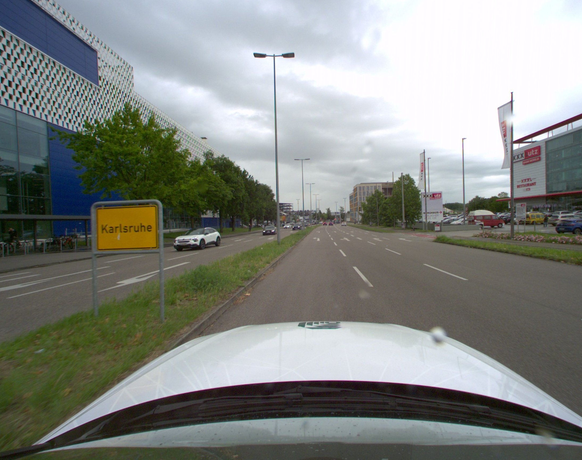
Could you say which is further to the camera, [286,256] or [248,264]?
[286,256]

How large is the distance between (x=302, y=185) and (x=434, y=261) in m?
34.7

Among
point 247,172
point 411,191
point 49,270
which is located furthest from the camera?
point 247,172

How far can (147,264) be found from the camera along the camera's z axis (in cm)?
1152

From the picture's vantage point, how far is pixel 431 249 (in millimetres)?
14691

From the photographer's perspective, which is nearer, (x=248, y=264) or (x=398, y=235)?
(x=248, y=264)

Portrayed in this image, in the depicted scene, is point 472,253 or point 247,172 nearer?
point 472,253

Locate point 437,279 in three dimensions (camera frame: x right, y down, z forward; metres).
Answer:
(4.04, 1.35, 6.80)

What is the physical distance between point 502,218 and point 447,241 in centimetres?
2446

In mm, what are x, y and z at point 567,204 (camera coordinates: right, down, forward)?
(78700, -7076, 66251)

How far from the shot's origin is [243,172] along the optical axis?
59994 mm

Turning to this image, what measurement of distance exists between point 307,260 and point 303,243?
917 centimetres

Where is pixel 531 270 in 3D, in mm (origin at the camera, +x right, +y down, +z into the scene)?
(7859, 1302, 7746)

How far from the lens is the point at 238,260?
32.4 feet

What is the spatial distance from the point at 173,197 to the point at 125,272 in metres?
25.7

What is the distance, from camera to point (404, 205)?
1702 inches

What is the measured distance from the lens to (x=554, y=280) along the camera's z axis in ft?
20.7

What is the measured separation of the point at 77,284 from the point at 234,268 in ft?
13.9

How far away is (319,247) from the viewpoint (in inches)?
658

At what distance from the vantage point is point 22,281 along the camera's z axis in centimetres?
930

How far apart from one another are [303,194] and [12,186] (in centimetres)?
4404

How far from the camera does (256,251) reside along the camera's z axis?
12430 millimetres

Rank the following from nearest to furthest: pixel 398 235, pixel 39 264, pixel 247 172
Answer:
pixel 39 264
pixel 398 235
pixel 247 172
